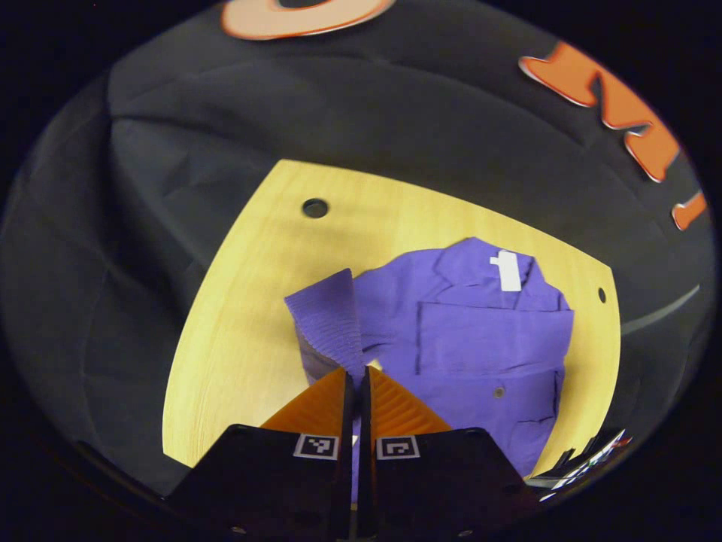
Q1. Measure the straight-line distance from pixel (x=285, y=287) to the purple shirt near (x=475, y=338). Tell me briefly.
A1. The direct distance between pixel (x=285, y=287) and the purple shirt near (x=475, y=338) works out to 35 cm.

Q2. What is the depth value of the wooden table near (x=250, y=300)? Tell me briefly.
A2. The range from the camera to the wooden table near (x=250, y=300) is 37 cm.

Q3. Please tell me the depth of the purple shirt near (x=475, y=338) as seen from the camera. Tell me briefly.
A3. The purple shirt near (x=475, y=338) has a depth from the camera of 38 cm.

Q4. Is pixel (x=285, y=287) at less than 23 cm from the camera? Yes or no?
A4. no

Q5. Please tell me the depth of pixel (x=543, y=311) as seen from the camera. Tell me briefly.
A5. Along the camera's viewing axis, pixel (x=543, y=311) is 42 cm out.

Q6. Report the point-to-point distance between pixel (x=451, y=340) and the wooden table near (x=250, y=300). Tell me briefly.
A6. The wooden table near (x=250, y=300) lies at a distance from pixel (x=451, y=340) of about 35 cm.

Q7. How far does the camera sit from pixel (x=359, y=229)? Tell me briefly.
A7. The distance from the camera to pixel (x=359, y=229) is 47 cm.

Q8. Along the optical axis, what's the offset from pixel (x=205, y=384) to pixel (x=283, y=175)? Tell me briefly.
A8. Measured from the camera, pixel (x=283, y=175) sits behind pixel (x=205, y=384) by 23 cm.

